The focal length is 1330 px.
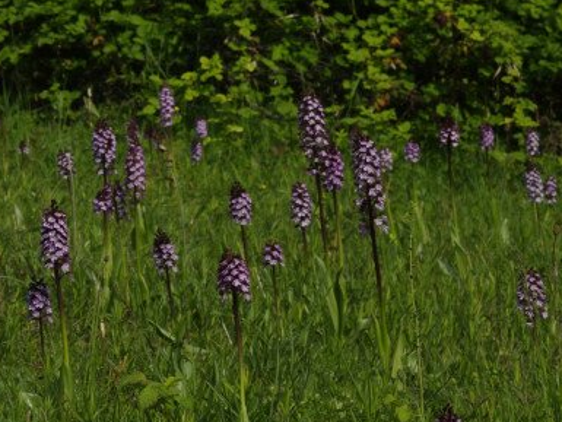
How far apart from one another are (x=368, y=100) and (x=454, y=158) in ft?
2.72

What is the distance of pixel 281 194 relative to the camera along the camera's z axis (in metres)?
7.03

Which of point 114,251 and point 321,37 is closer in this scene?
point 114,251

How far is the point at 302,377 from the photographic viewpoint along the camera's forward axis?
13.0 feet

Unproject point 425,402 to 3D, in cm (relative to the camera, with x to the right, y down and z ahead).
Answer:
(42, 56, 393)

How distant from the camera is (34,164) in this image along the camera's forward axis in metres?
7.22

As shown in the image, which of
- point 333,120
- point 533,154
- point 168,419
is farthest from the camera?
point 333,120

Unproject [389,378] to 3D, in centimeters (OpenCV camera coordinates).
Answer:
(32, 50, 400)

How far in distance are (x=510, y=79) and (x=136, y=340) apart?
485cm

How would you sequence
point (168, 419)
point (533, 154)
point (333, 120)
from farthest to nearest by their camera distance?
1. point (333, 120)
2. point (533, 154)
3. point (168, 419)

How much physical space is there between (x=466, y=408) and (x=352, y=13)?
588 centimetres

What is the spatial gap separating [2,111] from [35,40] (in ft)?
2.55

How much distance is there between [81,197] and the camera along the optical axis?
6.43 m

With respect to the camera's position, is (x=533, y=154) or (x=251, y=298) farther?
(x=533, y=154)

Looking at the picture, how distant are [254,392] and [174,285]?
3.87 feet

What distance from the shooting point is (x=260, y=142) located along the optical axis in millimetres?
8288

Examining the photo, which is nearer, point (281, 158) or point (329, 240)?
point (329, 240)

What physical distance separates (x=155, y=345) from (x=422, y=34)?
16.5 feet

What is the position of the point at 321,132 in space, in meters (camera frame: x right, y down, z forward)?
(0.13, -0.25, 4.26)

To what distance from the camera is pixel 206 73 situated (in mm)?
8586

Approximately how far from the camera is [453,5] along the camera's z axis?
890 cm

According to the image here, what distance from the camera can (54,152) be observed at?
7.53 metres

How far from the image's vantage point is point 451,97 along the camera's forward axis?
28.9ft
